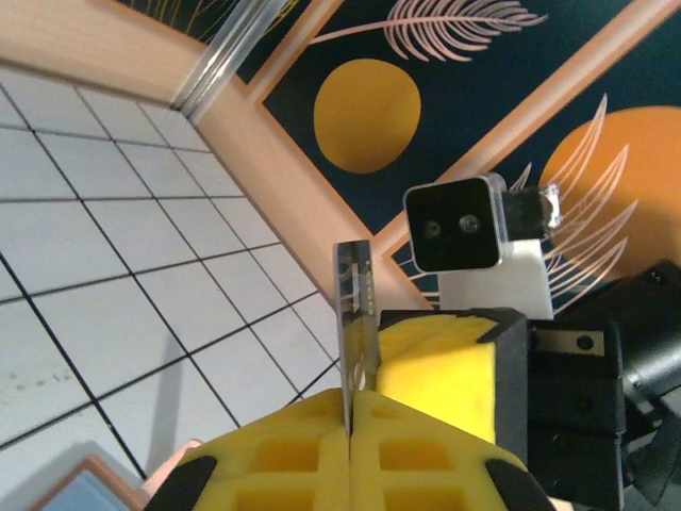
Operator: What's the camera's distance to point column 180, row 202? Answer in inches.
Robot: 21.9 in
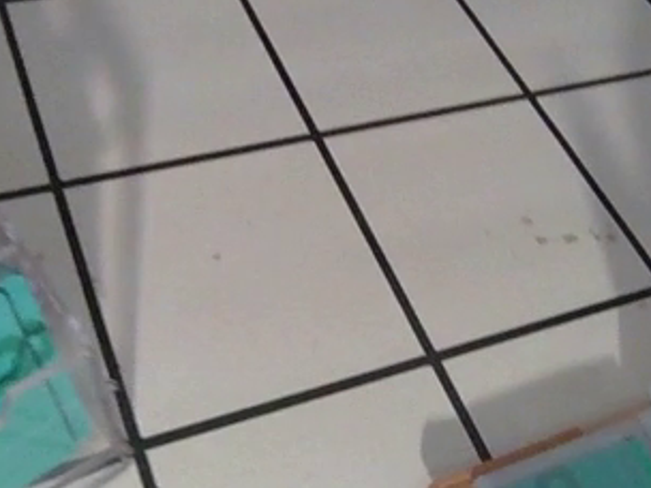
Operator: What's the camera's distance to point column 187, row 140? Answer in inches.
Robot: 12.4 in
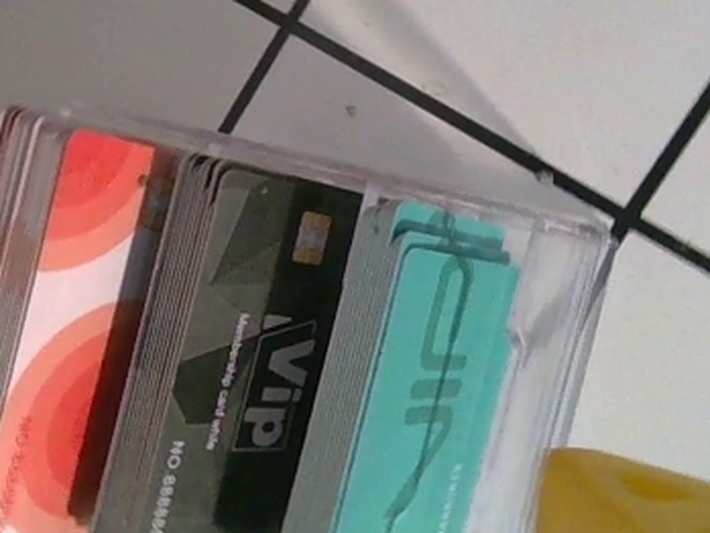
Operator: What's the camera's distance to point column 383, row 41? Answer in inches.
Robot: 8.3 in
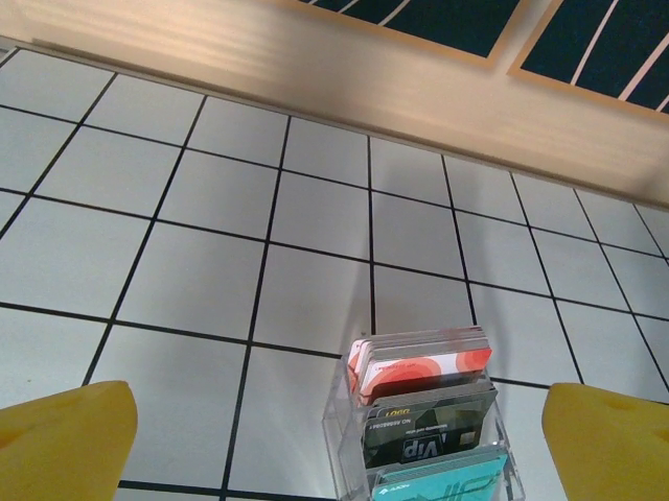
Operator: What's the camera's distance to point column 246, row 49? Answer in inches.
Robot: 18.7 in
